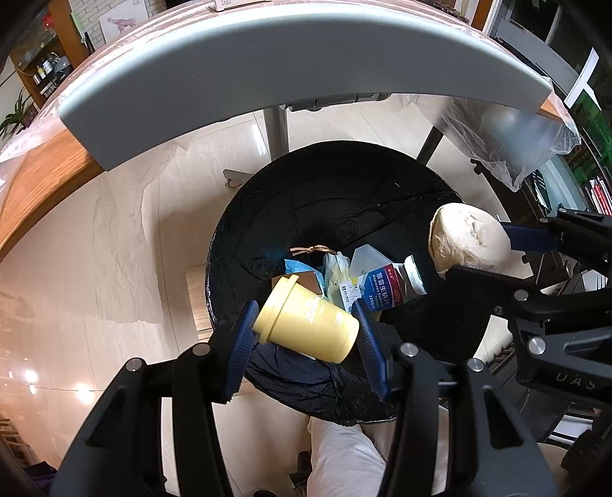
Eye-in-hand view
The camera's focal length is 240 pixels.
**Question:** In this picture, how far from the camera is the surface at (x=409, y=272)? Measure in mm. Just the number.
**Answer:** 219

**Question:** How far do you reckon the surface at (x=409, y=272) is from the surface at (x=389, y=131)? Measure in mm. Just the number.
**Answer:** 1196

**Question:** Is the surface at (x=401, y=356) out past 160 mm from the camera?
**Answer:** No.

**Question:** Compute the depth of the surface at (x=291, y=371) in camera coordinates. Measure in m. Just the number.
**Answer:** 0.186

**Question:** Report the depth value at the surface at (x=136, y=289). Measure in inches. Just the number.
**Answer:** 12.8

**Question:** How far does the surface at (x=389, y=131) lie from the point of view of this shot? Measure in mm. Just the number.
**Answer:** 1128

